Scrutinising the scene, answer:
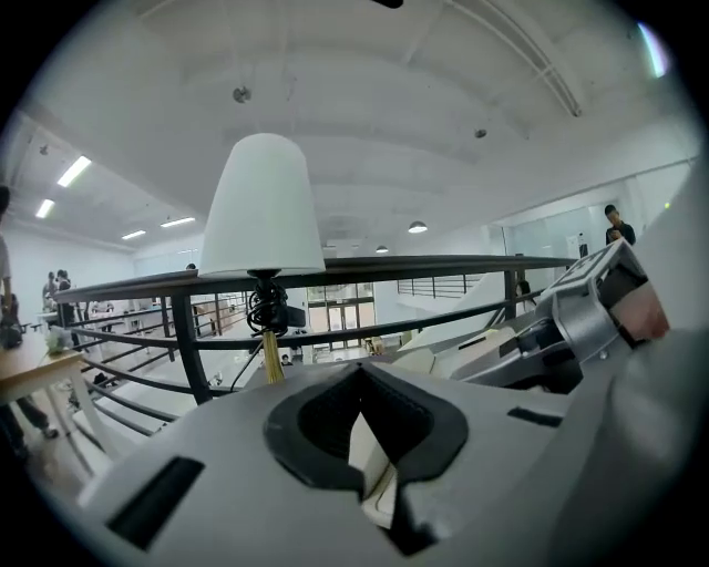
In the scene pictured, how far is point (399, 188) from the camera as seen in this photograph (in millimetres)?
4495

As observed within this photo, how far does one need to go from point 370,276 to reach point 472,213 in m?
5.03

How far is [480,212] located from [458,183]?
3.696 feet

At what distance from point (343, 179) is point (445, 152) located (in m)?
2.58

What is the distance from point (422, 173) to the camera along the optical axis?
376.9 centimetres

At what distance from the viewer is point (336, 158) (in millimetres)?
3227

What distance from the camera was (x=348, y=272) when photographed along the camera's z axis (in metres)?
0.50

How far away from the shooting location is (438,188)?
4429 millimetres

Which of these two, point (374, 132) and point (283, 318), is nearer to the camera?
point (283, 318)

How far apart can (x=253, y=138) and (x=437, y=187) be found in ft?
18.40

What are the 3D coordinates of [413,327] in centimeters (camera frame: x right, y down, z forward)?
(21.0, 16.7, 58.4)

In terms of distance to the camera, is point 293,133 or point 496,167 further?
point 496,167

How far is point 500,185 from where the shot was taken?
2927mm

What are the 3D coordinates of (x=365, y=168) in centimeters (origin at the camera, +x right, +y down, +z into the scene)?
(21.1, -275.9, 363.1)

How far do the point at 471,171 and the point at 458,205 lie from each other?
3.492 ft

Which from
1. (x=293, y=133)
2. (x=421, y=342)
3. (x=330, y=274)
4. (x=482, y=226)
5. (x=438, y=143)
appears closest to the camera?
(x=330, y=274)

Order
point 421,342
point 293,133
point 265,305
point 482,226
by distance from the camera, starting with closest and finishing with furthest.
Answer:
point 265,305 → point 421,342 → point 293,133 → point 482,226

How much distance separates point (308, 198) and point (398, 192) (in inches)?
210.72

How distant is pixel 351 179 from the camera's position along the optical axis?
401.7 centimetres

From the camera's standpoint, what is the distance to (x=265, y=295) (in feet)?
0.64

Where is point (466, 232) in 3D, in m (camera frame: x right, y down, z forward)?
(3.292, -1.486, 4.359)

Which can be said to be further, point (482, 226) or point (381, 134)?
point (482, 226)

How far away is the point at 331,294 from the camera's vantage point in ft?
25.61
